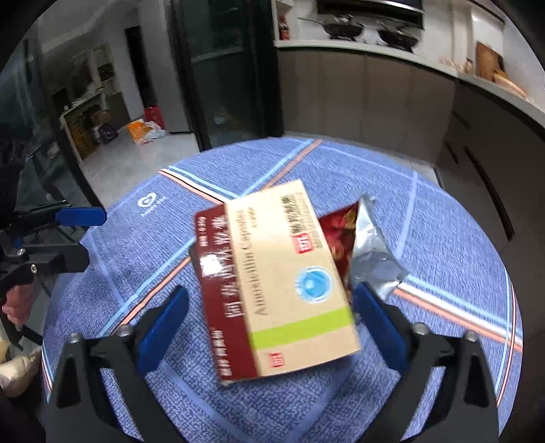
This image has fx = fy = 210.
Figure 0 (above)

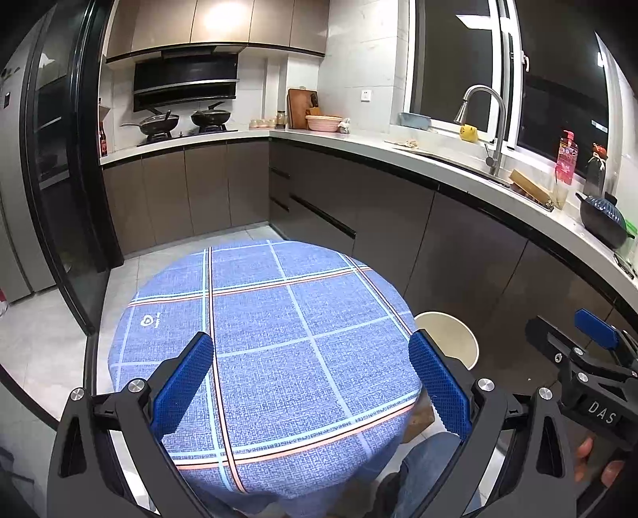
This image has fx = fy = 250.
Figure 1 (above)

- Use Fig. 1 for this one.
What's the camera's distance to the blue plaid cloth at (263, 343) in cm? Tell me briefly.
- Around 36.1 centimetres.
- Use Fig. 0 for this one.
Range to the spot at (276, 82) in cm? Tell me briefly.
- Somewhere near 125.0 centimetres.
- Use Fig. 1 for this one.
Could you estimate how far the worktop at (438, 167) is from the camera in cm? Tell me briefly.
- 63.3 centimetres from the camera.
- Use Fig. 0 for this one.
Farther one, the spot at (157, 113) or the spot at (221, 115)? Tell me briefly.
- The spot at (157, 113) lies farther out.
